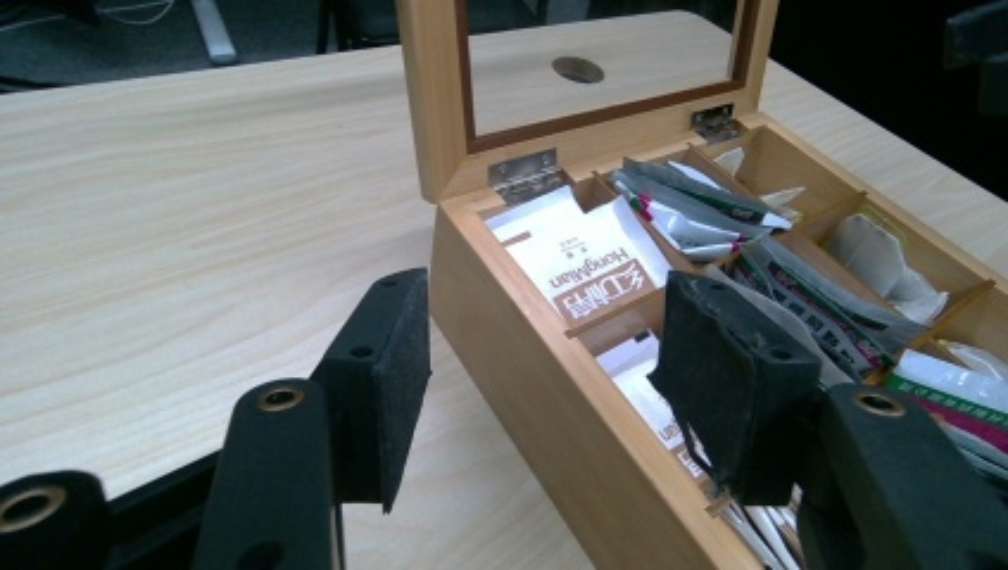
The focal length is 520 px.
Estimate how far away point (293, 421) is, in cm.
6.4
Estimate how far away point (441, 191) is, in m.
0.216
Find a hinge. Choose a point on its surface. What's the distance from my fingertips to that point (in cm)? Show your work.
Where the fingertips would meet: pixel (548, 319), depth ~ 11.4 cm
Hinge: pixel (526, 176), depth ~ 23.6 cm
Ahead = object depth - fingertip depth = 23.6 - 11.4 = 12.2 cm
Right of the fingertips ~ 0.1 cm
Down from the fingertips ~ -5.7 cm
Total distance = sqrt(ahead**2 + right**2 + down**2) = sqrt(12.2**2 + 0.1**2 + (-5.7)**2) = 13.5 cm
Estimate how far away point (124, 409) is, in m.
0.212
